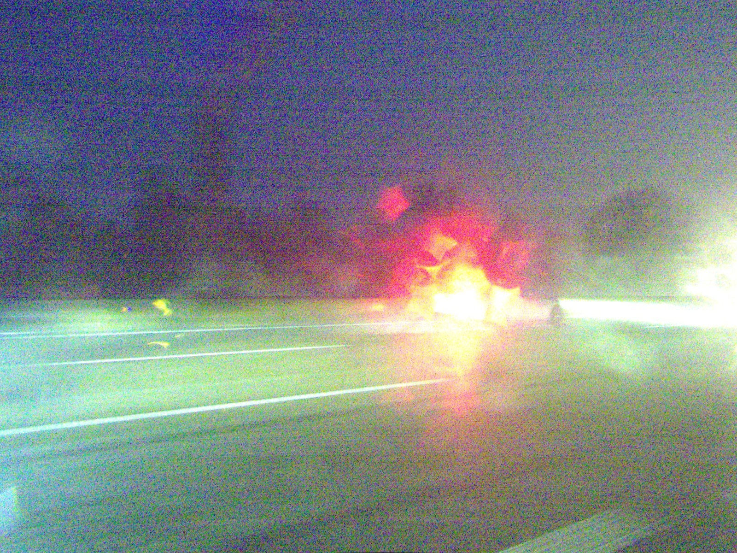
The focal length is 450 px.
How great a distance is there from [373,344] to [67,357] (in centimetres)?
554

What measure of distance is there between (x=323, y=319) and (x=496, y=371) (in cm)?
835

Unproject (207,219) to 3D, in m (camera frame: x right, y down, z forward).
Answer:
(-5.12, -1.77, 14.79)

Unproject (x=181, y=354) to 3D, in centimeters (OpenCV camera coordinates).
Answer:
(-339, 136, 840)

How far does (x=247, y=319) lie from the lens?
45.3 feet

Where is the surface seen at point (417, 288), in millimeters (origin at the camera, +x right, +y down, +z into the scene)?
(1411, 331, 12917)

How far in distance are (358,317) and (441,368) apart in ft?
26.8

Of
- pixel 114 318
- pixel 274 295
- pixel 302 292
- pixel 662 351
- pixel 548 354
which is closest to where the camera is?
pixel 548 354

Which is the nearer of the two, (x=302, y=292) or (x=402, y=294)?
(x=402, y=294)

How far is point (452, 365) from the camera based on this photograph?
7.70 meters

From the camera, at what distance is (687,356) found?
29.2ft

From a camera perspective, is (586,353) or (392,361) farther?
(586,353)

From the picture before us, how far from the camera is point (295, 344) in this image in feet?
31.8

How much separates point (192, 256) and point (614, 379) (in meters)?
12.3

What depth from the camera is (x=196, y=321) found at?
13.1m

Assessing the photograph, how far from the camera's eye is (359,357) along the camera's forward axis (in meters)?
8.24

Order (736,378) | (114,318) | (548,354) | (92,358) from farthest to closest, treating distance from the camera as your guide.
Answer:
1. (114,318)
2. (548,354)
3. (92,358)
4. (736,378)

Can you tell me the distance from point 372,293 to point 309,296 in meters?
4.88

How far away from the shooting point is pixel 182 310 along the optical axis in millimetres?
13094

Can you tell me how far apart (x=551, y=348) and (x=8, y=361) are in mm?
9983

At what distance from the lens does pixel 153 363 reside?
24.9 ft

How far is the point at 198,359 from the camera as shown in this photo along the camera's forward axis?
7945 millimetres

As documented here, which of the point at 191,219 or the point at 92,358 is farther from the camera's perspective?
the point at 191,219
